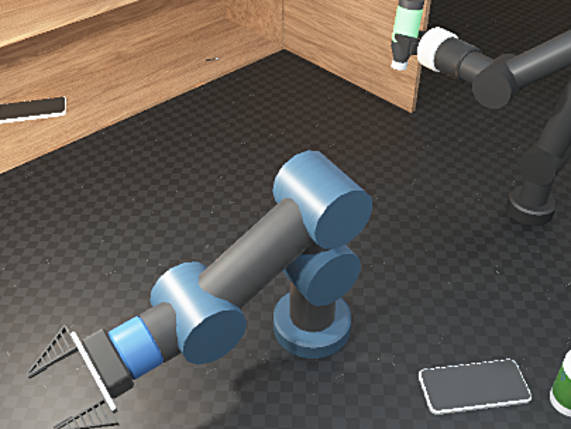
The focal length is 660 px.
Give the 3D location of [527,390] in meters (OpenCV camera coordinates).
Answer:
(0.354, 0.256, 0.964)

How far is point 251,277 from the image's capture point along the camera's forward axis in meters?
0.857

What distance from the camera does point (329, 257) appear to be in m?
0.894

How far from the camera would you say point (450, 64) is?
3.682ft

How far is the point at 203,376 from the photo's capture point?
3.267ft

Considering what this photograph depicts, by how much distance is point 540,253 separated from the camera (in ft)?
3.891

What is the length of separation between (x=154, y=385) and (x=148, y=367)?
156mm

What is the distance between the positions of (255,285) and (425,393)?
1.016ft

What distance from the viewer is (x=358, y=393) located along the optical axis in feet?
3.189

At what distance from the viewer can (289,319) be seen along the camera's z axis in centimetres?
103.1

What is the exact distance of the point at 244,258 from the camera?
85.7 cm

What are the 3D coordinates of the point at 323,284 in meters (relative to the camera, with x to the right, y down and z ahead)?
(0.053, 0.097, 0.915)

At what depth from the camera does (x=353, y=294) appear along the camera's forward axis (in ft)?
3.660

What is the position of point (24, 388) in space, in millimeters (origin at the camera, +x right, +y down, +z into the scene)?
(-385, 257, 981)
